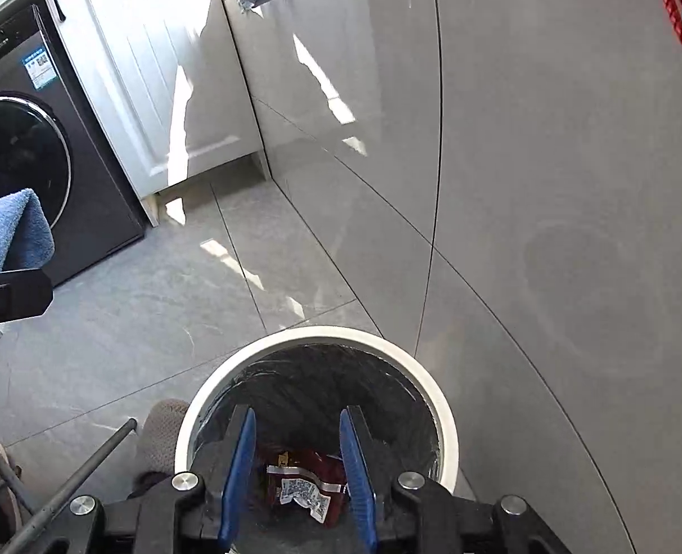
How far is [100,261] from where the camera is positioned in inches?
35.93

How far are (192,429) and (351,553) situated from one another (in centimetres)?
20.1

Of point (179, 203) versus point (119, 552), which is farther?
point (179, 203)

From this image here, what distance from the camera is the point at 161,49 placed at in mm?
659

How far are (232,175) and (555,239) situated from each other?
1131 mm

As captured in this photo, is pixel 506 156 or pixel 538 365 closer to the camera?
pixel 506 156

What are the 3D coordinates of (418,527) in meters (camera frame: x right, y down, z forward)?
(0.018, 0.051, 0.058)

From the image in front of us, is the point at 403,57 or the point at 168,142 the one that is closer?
the point at 403,57

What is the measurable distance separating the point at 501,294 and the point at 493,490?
0.290 meters

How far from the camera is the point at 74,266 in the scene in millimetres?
852

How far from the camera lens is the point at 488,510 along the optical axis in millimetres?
66

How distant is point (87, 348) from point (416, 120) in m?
0.865

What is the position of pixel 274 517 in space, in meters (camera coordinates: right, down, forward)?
(-0.078, 0.307, 0.361)

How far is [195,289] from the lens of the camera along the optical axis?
78.5 centimetres

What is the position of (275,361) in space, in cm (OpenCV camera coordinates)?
(-6.7, 8.7, 34.6)

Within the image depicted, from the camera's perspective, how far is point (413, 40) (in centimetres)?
22.8

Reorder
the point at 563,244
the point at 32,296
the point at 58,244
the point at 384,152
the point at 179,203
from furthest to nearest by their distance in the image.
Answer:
1. the point at 179,203
2. the point at 58,244
3. the point at 384,152
4. the point at 563,244
5. the point at 32,296

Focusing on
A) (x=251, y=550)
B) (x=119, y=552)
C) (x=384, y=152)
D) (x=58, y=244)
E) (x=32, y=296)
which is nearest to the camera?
(x=119, y=552)

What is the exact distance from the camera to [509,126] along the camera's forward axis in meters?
0.192

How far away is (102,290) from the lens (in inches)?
32.48

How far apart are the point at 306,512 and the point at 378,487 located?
39.7 cm

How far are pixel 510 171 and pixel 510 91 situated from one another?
5.7 cm

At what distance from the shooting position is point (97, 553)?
0.133ft
